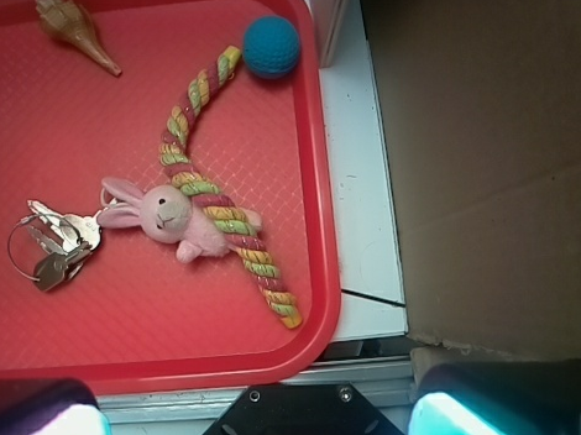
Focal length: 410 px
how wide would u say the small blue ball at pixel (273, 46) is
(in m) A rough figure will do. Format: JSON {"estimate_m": 0.04}
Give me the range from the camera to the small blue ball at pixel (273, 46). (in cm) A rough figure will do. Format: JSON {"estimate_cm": 28}
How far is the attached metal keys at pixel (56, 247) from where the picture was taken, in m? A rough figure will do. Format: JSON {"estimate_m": 0.29}
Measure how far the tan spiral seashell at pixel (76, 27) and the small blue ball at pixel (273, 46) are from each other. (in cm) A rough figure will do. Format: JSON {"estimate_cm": 15}
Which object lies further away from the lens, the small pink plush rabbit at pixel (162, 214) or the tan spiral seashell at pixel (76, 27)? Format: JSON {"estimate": "tan spiral seashell"}
